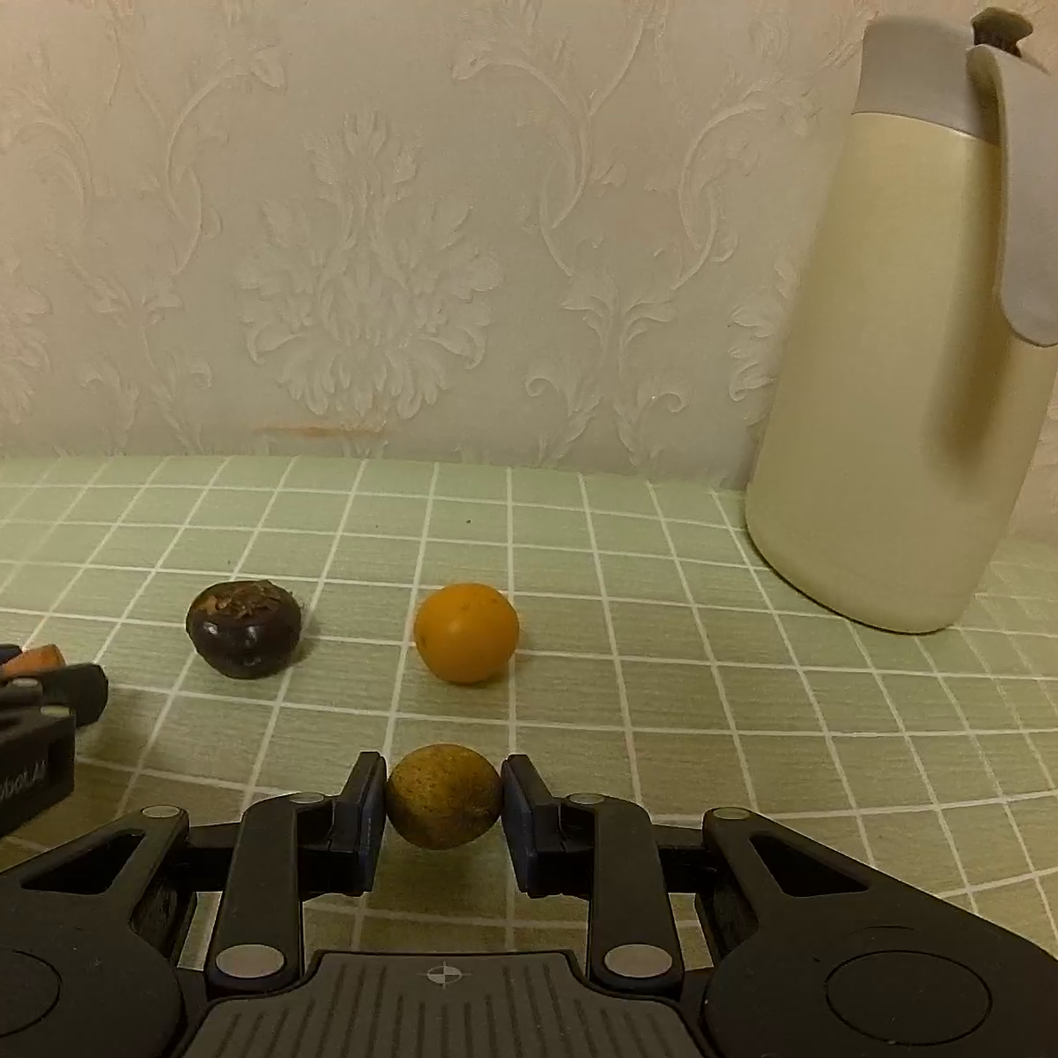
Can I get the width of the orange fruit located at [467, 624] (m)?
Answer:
Roughly 0.033 m.
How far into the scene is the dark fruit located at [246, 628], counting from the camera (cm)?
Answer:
Roughly 21.1 cm.
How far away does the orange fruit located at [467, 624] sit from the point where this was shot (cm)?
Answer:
Roughly 20.6 cm.
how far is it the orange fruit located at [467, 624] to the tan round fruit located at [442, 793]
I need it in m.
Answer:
Roughly 0.083 m.
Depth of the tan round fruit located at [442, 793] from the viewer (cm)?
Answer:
Roughly 13.0 cm.
